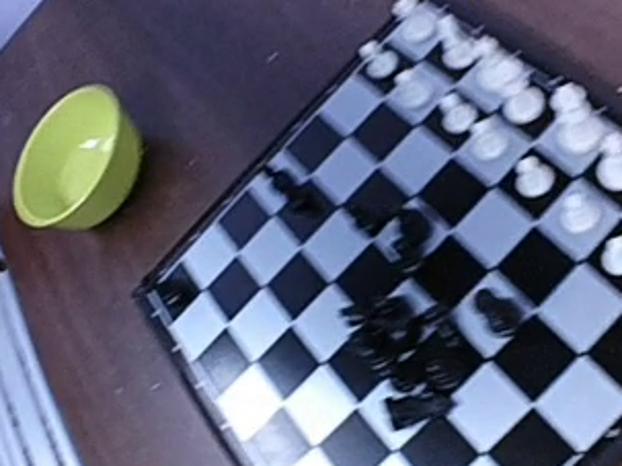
Calculate the distance from the surface at x=577, y=235 to the surface at x=475, y=62. 123mm
In three-dimensional space, how far apart are the surface at x=438, y=144 and the surface at x=506, y=403? 146mm
Given the surface at x=50, y=304 and the surface at x=341, y=315, return the one closer to the camera. the surface at x=341, y=315
